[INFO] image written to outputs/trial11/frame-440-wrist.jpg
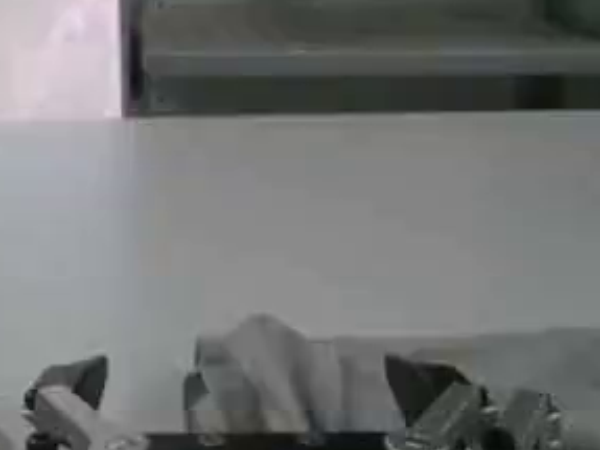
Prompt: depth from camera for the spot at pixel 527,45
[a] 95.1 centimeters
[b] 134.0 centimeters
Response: b

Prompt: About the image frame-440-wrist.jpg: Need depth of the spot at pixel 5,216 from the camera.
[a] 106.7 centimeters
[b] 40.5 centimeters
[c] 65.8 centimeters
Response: b

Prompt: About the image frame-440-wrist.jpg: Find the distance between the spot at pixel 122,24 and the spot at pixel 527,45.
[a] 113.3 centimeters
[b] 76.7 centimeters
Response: b

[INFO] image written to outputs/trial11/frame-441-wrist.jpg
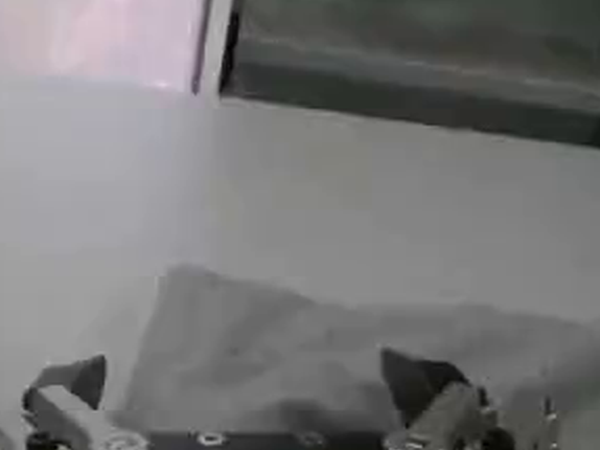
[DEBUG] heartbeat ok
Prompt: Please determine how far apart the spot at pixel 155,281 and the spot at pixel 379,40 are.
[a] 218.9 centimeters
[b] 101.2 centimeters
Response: b

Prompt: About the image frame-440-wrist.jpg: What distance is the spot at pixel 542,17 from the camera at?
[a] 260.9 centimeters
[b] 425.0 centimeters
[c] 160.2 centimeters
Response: c

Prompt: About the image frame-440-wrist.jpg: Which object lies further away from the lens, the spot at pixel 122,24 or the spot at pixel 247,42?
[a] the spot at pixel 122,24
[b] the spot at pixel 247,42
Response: b

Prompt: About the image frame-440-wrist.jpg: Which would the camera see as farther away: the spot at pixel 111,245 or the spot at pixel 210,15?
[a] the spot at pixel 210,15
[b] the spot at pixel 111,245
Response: a

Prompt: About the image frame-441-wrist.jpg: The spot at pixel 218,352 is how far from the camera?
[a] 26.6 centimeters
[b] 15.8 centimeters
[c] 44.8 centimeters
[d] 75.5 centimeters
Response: a

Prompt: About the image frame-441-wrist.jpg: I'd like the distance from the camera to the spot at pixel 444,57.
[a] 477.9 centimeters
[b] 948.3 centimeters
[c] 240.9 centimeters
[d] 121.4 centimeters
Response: d

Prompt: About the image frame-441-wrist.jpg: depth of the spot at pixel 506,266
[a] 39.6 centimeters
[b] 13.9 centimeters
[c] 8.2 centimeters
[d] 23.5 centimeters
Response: a

